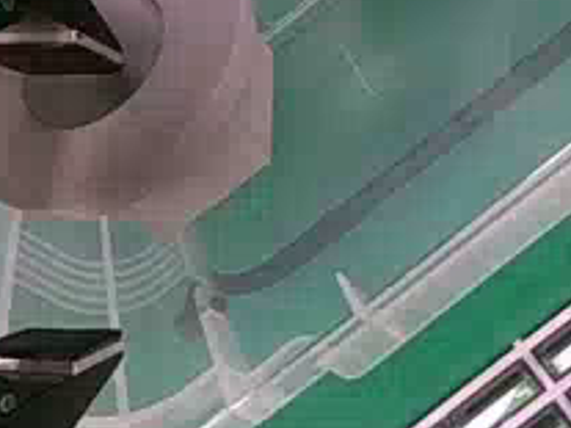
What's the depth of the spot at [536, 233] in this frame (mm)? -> In camera coordinates, the spot at [536, 233] has a depth of 166 millimeters.
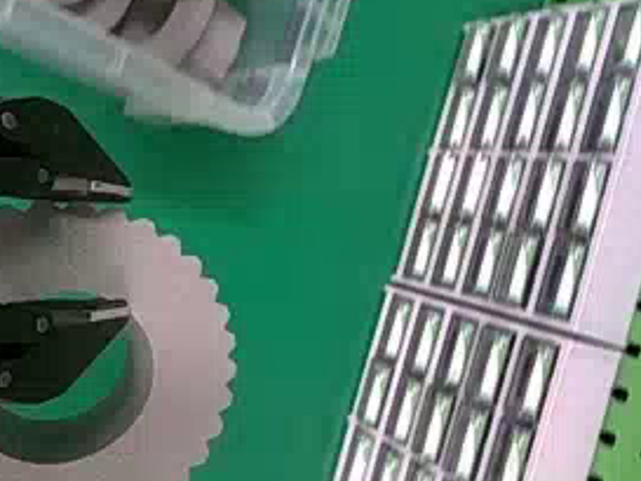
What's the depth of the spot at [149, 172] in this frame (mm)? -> In camera coordinates, the spot at [149, 172] has a depth of 409 millimeters.
